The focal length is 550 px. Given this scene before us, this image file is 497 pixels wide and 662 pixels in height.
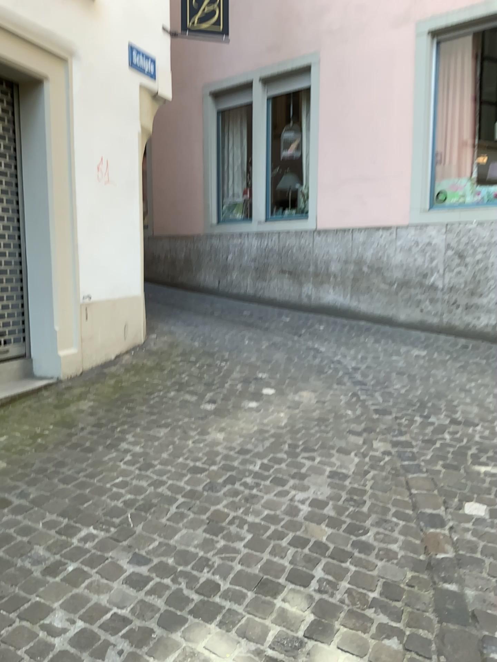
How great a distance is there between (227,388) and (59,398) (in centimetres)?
122

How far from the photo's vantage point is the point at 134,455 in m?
3.03

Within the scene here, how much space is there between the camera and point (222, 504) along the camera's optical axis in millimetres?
2531

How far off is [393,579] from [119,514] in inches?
46.7

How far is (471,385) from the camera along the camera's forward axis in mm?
4246

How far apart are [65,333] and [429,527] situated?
3209mm

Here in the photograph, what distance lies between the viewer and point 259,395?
4.02 metres

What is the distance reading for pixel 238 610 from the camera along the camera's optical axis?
1872 mm

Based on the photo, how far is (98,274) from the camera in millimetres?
4957

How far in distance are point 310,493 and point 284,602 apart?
757mm

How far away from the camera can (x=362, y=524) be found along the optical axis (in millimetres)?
2373

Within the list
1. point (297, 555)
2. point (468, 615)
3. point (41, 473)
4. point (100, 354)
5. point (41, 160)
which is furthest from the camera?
point (100, 354)

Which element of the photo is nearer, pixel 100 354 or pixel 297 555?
pixel 297 555

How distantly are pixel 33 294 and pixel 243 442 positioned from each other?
2271 mm

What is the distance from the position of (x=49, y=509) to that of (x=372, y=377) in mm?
2803

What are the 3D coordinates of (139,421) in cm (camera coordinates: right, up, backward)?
(-70, -59, -351)

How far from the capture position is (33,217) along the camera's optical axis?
4340mm

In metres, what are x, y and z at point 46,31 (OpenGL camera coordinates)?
(-1.45, 2.14, -3.96)

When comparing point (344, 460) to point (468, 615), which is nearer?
point (468, 615)

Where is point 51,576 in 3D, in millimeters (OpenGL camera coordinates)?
(-732, -918, -2045)

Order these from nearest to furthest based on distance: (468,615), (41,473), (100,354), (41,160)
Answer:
(468,615), (41,473), (41,160), (100,354)

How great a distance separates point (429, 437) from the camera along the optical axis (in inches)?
130

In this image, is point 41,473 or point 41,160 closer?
point 41,473
